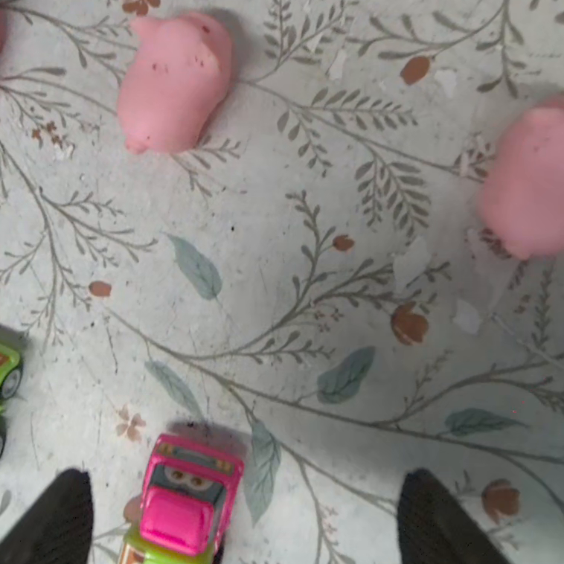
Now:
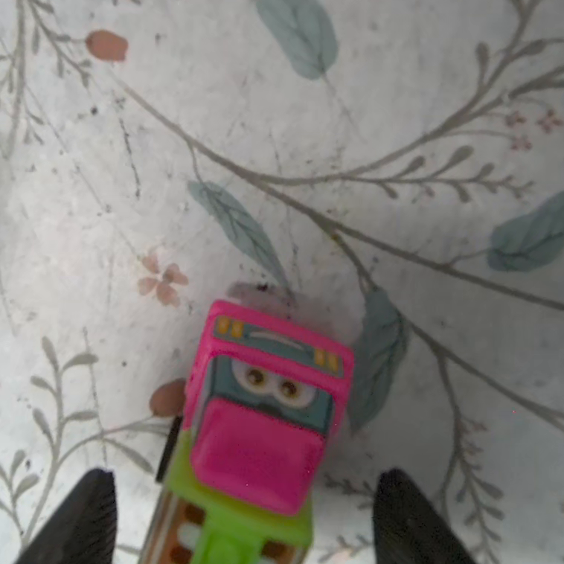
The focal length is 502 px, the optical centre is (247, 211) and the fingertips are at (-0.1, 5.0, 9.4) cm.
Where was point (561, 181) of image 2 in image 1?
[349, 347]
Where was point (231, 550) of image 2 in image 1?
out of view
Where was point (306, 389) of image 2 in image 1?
[207, 481]
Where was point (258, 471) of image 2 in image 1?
[175, 529]
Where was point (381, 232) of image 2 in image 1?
[255, 384]
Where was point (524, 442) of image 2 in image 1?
[361, 521]
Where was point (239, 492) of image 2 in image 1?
[163, 542]
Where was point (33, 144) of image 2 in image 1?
[57, 346]
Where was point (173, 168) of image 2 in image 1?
[136, 354]
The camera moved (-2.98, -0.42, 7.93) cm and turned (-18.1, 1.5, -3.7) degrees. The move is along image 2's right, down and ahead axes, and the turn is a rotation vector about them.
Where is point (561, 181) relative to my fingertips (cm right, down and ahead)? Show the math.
In image 1: (349, 347)
Lens distortion: small
Without the rotation = (349, 347) rotated by (18.1, -1.5, 3.7) degrees = (328, 191)
Disparity in x = 328 - 561 = -233 px
Pixels from centre = 328 - 247 = 81 px
Depth = (focal length * move right - pixels from centre * move ahead) / disparity = (502 * (-2.98) - 81 * 7.93) / (-233) = (-1495.96 - 642.33) / (-233) = -2138.29 / (-233) = 9.2 cm
Right of the camera = (x - centre x) * depth / focal length = (561 - 247) * 9.2 / 502 = 5.8 cm
Down from the camera = (y - centre y) * depth / focal length = (181 - 211) * 9.2 / 502 = -0.5 cm
Offset = (right, down, depth) - fingertips = (5.8, -0.5, 9.2) - (-0.1, 5.0, 9.4) = (5.9, -5.5, -0.2) cm
If I closed now, would that point be between the fingertips? no
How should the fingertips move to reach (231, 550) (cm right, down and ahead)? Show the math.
In image 1: out of view, so can't triangulate
Depth by eye: about 7.8 cm
Right of the camera: about -0.2 cm
Down from the camera: about 4.9 cm
Offset = (right, down, depth) - fingertips = (-0.2, 4.9, 7.8) - (-0.1, 5.0, 9.4) = (-0.1, -0.1, -1.6) cm
If I closed now, would that point be between the fingertips? yes
